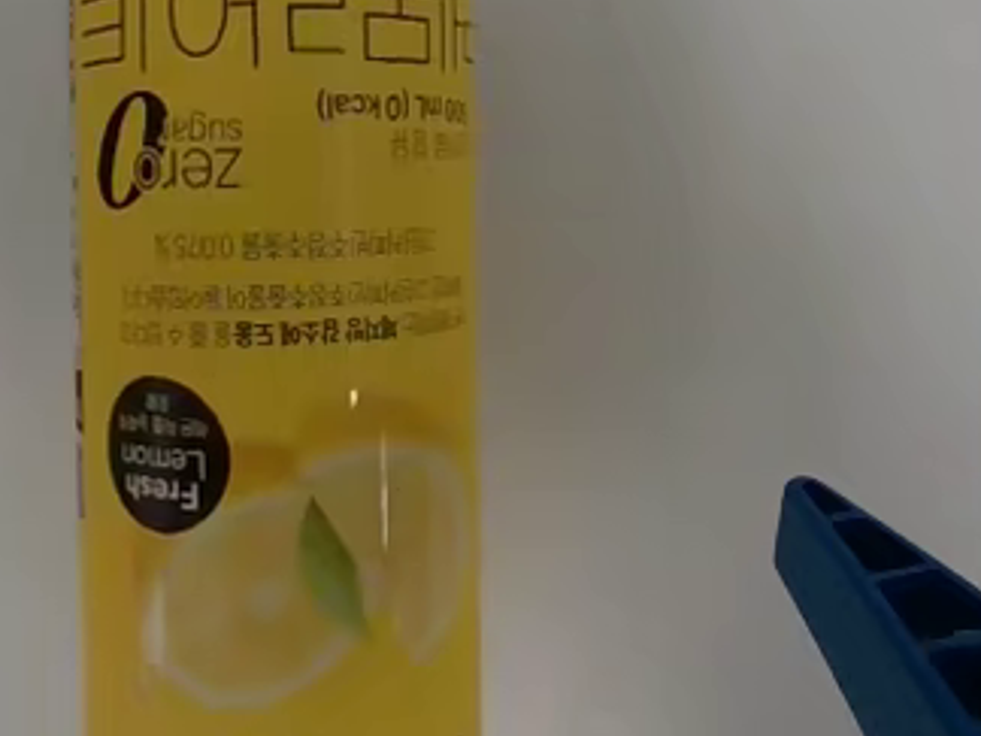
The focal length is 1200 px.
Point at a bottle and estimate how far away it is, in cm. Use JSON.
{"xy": [270, 486], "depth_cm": 16.1}
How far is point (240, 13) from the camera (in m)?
0.16
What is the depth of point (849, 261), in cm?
21.2
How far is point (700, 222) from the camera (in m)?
0.21
